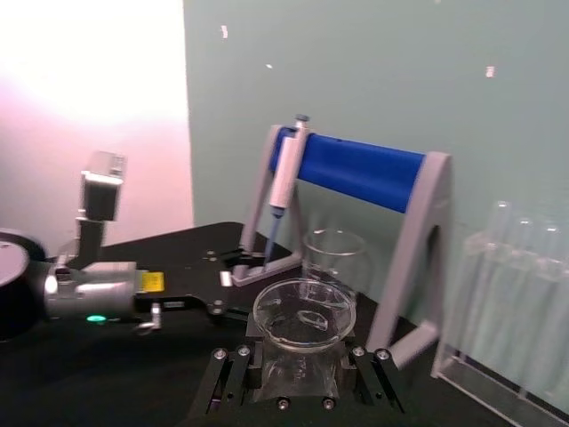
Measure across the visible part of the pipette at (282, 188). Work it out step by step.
Real size: about 22.1 cm
Edges: (264, 269), (300, 115)
Size in pixels = sqrt((300 - 264)^2 + (269 - 115)^2) = 158 px
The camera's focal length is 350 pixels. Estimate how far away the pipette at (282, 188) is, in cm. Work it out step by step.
Depth = focal length * real size / size in pixels = 350 * 22.1 / 158 = 49.0 cm
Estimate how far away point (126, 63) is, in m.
0.891
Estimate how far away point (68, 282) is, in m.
0.320
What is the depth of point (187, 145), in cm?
105.0
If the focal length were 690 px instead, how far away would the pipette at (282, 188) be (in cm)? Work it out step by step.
Depth = focal length * real size / size in pixels = 690 * 22.1 / 158 = 96.5 cm
